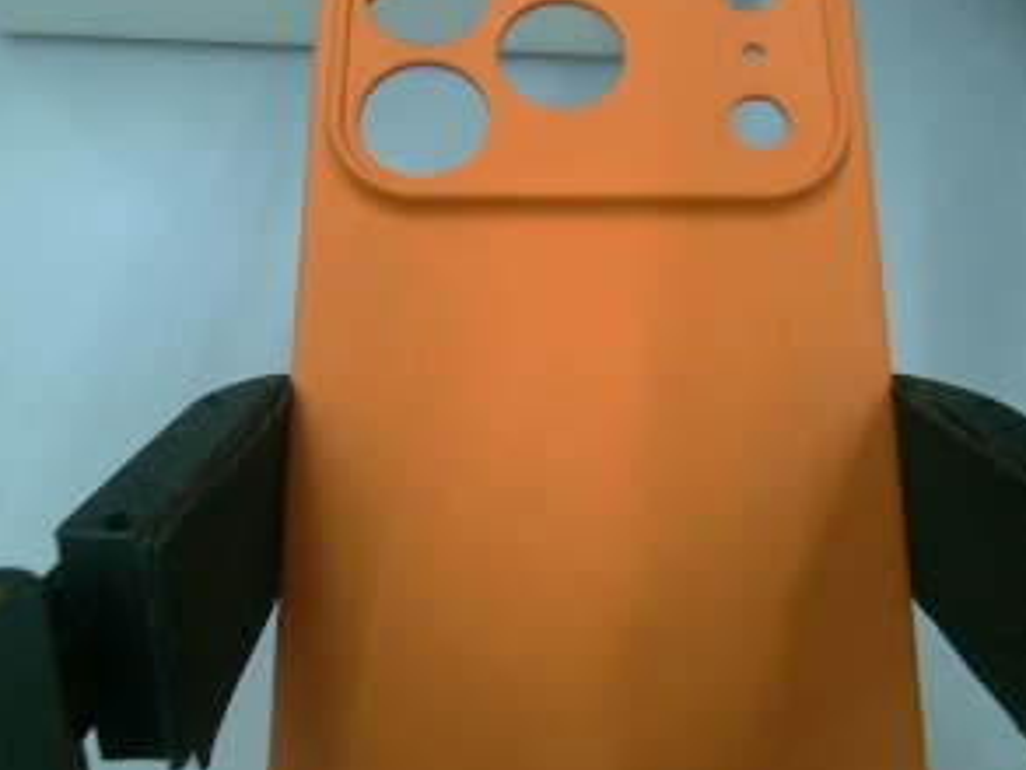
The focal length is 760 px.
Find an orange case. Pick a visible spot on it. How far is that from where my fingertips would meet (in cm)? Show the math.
Where the fingertips would meet: pixel (569, 425), depth: about 11.4 cm
Orange case: pixel (600, 610), depth: about 8.1 cm
Forward = object depth - fingertip depth = 8.1 - 11.4 = -3.3 cm
Right of the fingertips: about 0.1 cm
Down from the fingertips: about 1.8 cm
Straight-line distance = sqrt(forward^2 + right^2 + down^2) = sqrt((-3.3)^2 + 0.1^2 + 1.8^2) = 3.8 cm
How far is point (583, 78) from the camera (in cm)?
24.5
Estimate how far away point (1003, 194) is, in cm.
20.8
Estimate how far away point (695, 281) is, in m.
0.089
